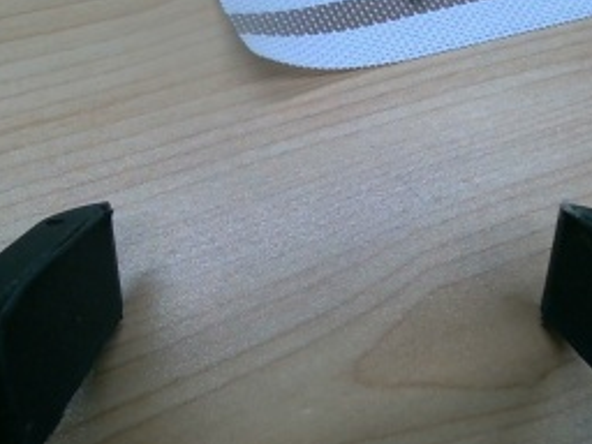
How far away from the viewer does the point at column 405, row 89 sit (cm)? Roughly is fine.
13 centimeters

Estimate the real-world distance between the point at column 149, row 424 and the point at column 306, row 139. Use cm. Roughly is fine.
7 centimeters

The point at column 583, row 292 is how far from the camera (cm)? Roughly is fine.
8 centimeters

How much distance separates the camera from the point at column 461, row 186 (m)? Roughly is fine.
0.12 meters

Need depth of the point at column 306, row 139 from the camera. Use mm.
120 millimeters

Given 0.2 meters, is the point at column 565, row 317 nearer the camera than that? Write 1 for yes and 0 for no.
1

